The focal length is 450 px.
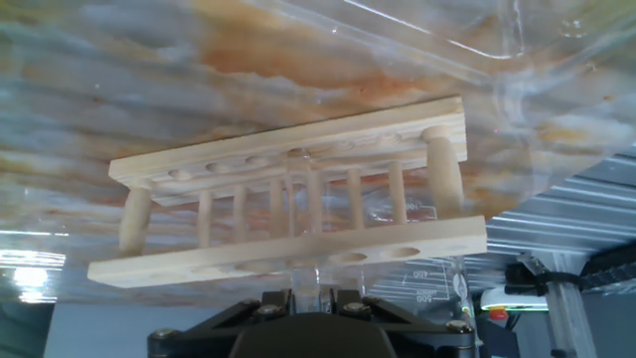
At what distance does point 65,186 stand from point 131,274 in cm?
12.7

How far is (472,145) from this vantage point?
1.021 feet

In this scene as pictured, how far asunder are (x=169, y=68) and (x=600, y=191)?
371mm

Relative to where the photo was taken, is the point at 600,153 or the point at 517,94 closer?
the point at 517,94

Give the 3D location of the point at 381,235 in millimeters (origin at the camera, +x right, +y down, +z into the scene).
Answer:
(31, 31, 235)

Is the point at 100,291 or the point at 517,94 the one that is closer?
the point at 517,94

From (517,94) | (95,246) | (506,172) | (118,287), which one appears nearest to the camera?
(517,94)

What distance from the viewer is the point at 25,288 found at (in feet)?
2.23

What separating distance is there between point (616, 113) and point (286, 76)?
20.5 cm

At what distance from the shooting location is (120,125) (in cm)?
27.6

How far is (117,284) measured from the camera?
0.30 meters

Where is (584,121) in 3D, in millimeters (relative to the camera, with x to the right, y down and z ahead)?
(167, -34, 286)

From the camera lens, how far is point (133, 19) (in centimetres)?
19.8

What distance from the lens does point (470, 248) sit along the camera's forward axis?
23.8 cm

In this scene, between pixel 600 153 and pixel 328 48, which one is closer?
pixel 328 48

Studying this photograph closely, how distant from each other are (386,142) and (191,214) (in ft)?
0.72

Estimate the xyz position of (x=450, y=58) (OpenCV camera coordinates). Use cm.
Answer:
(6.5, -5.9, 22.7)

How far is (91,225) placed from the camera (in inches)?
17.14

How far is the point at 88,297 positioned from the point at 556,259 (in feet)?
2.36

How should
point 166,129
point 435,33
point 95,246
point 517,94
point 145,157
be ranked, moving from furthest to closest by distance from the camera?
point 95,246 > point 145,157 > point 166,129 > point 517,94 > point 435,33

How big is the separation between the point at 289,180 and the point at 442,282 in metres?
0.14

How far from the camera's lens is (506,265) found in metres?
0.64

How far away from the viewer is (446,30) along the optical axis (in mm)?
209
